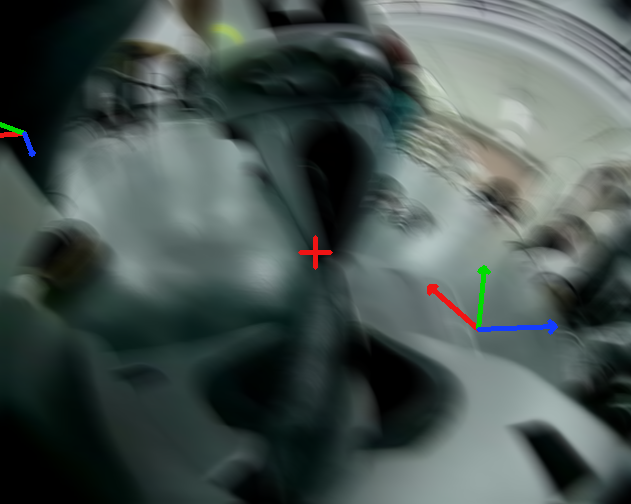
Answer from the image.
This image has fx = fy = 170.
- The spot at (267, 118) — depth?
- About 78 mm.
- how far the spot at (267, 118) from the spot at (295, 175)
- About 38 mm.
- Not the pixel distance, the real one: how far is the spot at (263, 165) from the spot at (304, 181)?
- About 26 mm.
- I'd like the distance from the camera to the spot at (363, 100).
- About 85 mm.
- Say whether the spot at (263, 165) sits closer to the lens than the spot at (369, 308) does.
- Yes.
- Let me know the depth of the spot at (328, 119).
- About 90 mm.
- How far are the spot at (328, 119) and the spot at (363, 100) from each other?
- About 30 mm.
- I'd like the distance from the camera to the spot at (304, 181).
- About 98 mm.
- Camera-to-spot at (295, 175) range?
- About 94 mm.
